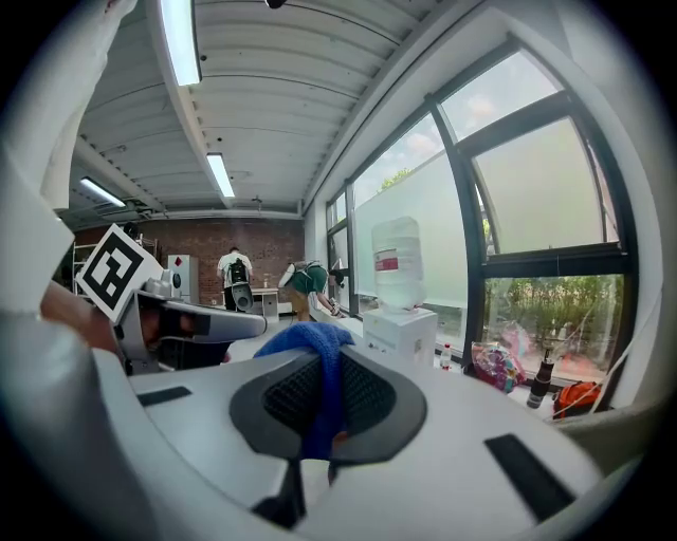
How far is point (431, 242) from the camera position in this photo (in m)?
1.24

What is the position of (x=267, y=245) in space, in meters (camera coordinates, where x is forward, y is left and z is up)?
(3.699, 1.733, 0.563)

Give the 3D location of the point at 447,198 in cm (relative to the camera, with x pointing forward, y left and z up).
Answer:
(104.3, -85.3, 54.9)

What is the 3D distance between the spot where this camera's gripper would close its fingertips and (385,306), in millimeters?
773

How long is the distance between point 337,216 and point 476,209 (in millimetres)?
2437

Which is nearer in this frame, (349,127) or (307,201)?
(349,127)

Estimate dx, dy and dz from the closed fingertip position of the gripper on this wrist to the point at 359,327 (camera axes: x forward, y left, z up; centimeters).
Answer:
(173.3, -25.7, -64.6)

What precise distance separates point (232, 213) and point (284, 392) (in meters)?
4.11

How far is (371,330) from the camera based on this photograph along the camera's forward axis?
2.626ft

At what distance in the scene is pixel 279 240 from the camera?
12.509 feet

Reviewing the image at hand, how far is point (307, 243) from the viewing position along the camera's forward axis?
378.5cm

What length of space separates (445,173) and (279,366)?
1524 mm

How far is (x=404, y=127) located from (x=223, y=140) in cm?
219.9

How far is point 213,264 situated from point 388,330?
4.08 meters

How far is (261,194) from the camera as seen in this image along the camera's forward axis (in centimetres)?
316.5

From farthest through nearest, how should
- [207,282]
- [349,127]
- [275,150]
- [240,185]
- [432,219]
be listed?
1. [207,282]
2. [240,185]
3. [275,150]
4. [349,127]
5. [432,219]

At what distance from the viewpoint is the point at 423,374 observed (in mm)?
69

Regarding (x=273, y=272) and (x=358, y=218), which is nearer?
(x=358, y=218)

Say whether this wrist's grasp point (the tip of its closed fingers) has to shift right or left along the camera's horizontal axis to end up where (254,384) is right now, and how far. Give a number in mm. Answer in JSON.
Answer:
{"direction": "left", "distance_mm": 28}

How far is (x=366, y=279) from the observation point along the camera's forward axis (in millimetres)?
2149

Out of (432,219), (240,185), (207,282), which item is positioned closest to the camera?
(432,219)

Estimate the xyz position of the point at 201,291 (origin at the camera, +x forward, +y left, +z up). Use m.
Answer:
(3.093, 3.226, -0.531)

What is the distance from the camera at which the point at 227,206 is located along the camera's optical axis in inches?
123.42

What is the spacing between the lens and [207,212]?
114.12 inches

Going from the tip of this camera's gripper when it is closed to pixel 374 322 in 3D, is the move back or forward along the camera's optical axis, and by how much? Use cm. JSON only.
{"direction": "forward", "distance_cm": 66.8}

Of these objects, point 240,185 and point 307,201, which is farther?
point 307,201

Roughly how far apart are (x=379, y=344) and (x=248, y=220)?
13.105 ft
